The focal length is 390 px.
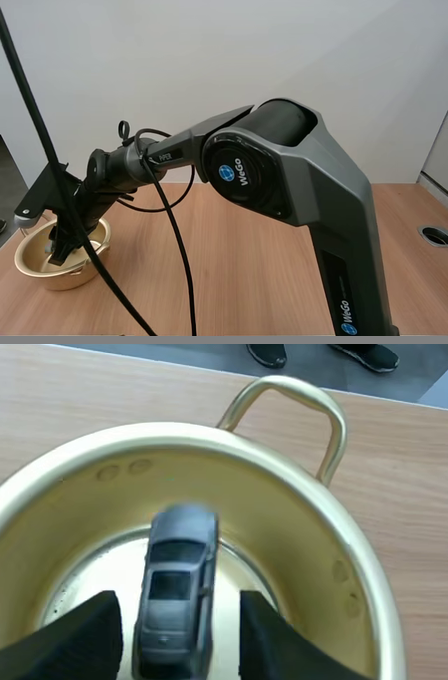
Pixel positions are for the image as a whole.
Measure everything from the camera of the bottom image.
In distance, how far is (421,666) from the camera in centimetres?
22.2

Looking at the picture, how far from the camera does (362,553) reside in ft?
0.502

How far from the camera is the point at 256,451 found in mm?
164

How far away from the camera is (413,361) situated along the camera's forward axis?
148.3 centimetres

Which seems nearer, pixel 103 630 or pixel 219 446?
pixel 103 630

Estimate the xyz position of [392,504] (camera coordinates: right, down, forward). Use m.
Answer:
(0.115, -0.005, 0.263)

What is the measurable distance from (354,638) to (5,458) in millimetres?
201

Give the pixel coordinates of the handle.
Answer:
(301, 396)

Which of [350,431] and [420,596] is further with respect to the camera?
[350,431]

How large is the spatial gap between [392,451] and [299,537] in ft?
0.501

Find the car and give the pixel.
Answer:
[175, 576]

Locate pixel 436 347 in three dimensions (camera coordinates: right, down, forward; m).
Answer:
(0.872, -0.674, 1.547)

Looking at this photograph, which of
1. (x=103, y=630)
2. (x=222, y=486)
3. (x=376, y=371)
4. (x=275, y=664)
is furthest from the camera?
(x=376, y=371)

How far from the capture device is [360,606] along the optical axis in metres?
0.149

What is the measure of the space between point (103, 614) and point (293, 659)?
0.176 feet

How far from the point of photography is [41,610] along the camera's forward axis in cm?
17.4

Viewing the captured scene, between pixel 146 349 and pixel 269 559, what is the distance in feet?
3.930

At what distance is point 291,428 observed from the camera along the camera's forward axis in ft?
0.878

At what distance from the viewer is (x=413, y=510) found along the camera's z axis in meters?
0.266
